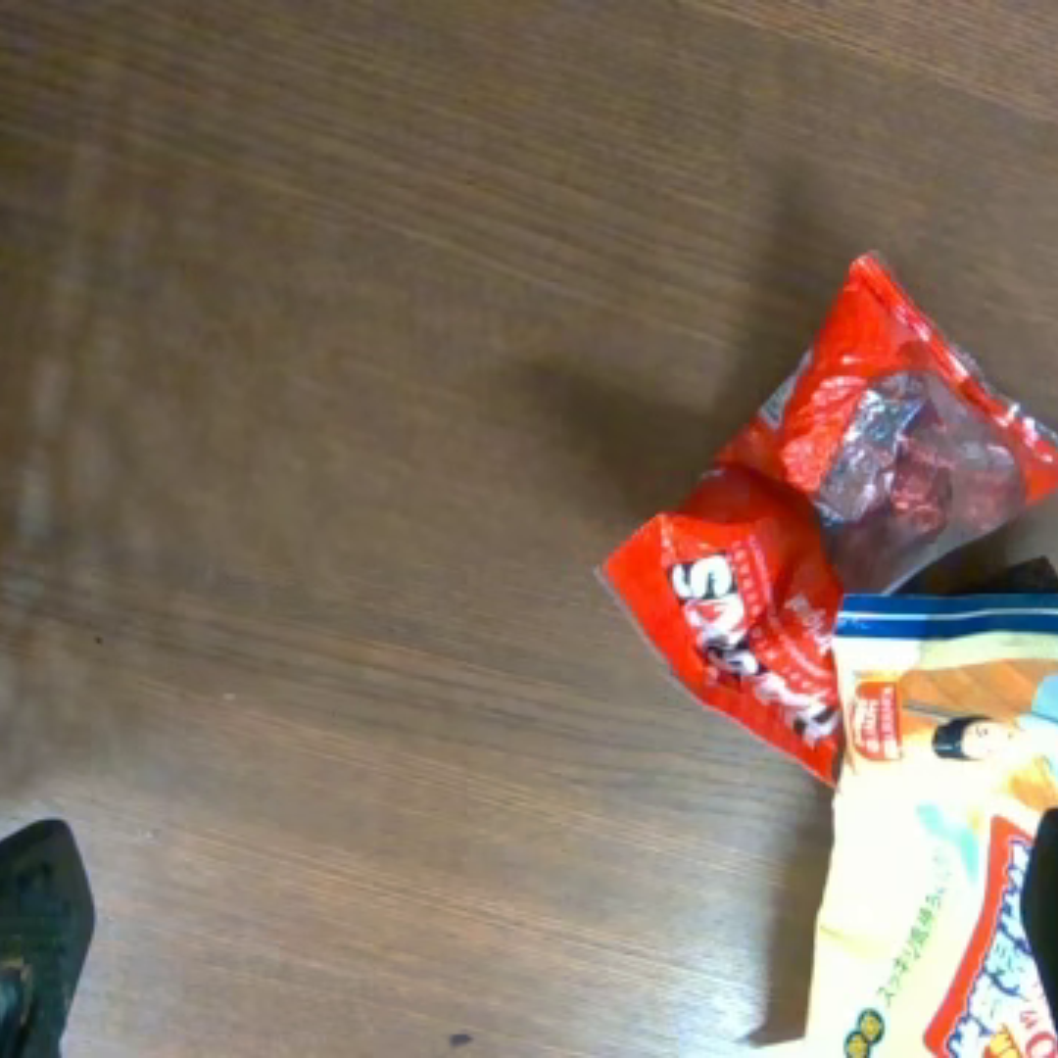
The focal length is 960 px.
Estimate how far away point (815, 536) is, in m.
0.32
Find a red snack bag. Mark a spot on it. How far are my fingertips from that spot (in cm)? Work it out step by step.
Where the fingertips would meet: at (555, 868), depth: about 9.5 cm
Red snack bag: at (891, 459), depth: about 31.7 cm
Ahead = object depth - fingertip depth = 31.7 - 9.5 = 22.2 cm
Right of the fingertips: about 11.0 cm
Down from the fingertips: about -5.7 cm
Total distance = sqrt(ahead^2 + right^2 + down^2) = sqrt(22.2^2 + 11.0^2 + (-5.7)^2) = 25.4 cm
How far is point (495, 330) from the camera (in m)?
0.34
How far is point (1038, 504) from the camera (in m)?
0.35
